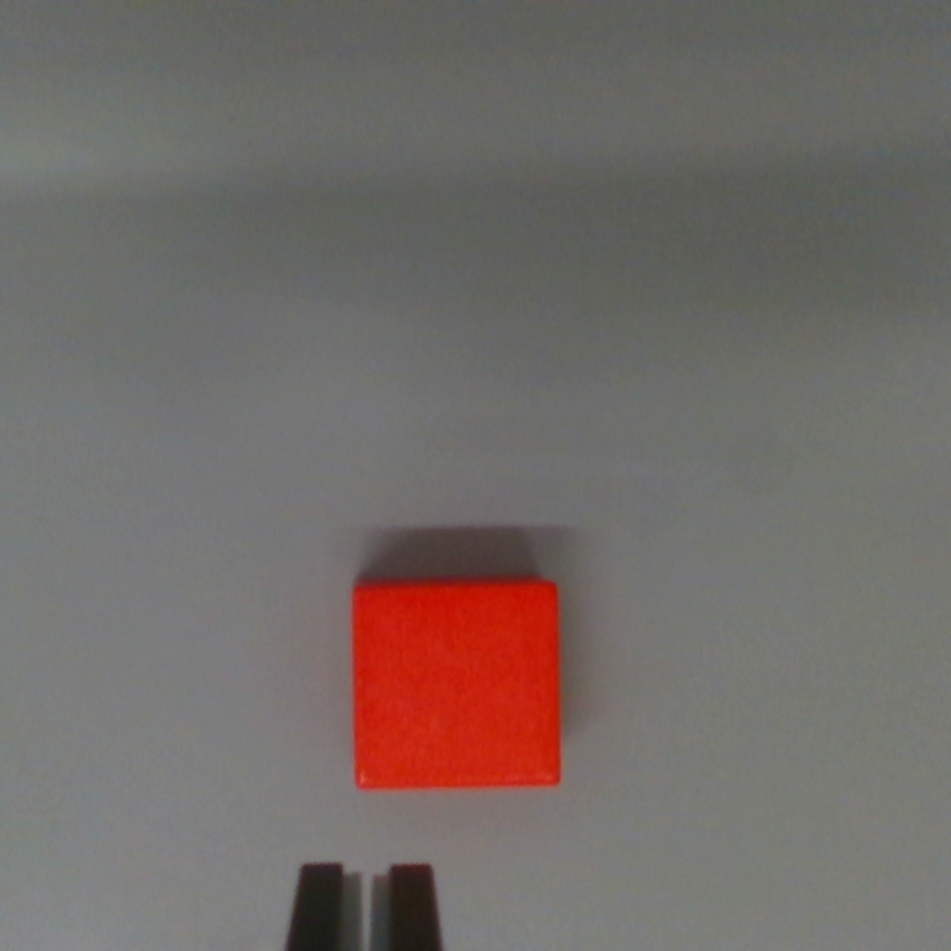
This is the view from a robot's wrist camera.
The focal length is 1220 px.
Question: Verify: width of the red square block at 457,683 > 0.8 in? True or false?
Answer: true

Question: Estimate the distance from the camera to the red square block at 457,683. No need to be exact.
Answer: 10 in

